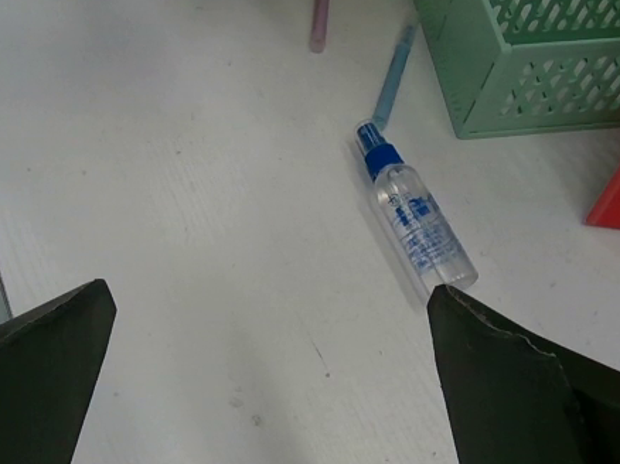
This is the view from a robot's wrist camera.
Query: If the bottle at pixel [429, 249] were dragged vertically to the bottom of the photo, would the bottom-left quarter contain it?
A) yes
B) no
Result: B
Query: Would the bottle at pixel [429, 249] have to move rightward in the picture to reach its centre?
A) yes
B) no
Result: B
